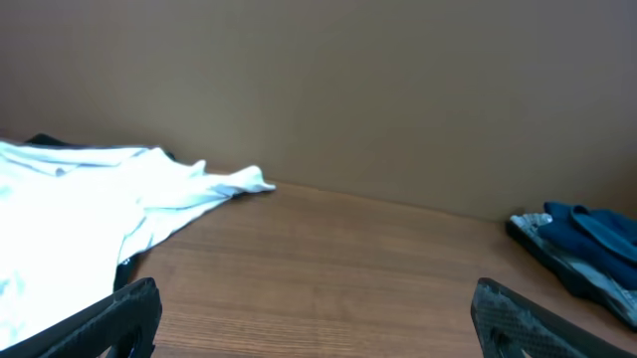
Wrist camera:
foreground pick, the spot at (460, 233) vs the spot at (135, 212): the spot at (135, 212)
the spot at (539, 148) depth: 651 millimetres
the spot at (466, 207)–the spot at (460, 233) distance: 96 millimetres
